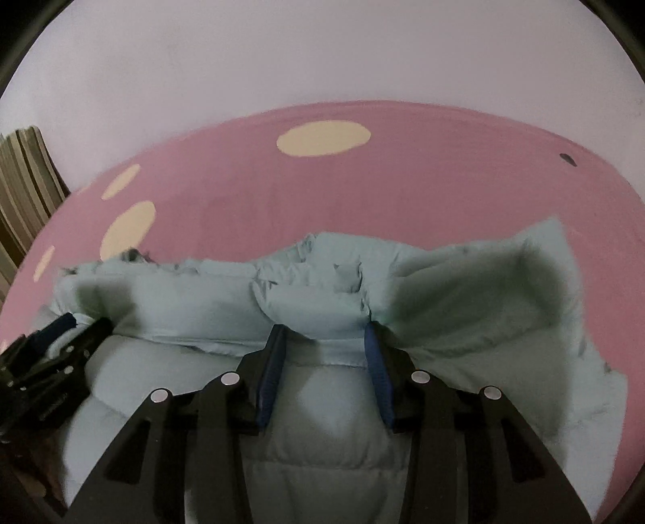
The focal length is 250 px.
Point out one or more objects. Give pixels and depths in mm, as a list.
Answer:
- jacket (463, 290): 109 mm

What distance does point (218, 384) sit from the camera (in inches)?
2.68

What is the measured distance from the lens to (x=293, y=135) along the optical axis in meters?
0.308

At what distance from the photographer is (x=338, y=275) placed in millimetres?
125

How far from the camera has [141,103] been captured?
387 mm

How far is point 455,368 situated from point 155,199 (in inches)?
15.11

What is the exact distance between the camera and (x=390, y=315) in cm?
11.0

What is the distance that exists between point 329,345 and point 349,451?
5.3 centimetres

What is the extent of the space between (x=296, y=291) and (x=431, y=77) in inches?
17.81

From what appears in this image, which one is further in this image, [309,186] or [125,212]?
[125,212]

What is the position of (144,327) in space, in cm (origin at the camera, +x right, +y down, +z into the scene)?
(-11.2, 3.5, 12.3)

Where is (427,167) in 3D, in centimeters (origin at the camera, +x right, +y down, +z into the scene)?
(10.6, -10.7, 22.4)

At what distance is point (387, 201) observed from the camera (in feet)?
0.658

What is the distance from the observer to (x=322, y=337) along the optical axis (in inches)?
4.58

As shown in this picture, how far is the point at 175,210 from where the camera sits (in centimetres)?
25.1

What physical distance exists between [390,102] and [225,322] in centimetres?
44.1
